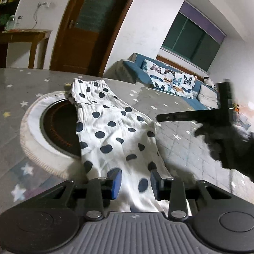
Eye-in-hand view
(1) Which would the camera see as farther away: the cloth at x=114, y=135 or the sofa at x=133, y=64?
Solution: the sofa
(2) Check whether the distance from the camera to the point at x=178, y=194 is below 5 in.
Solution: yes
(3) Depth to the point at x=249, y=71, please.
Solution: around 2252 mm
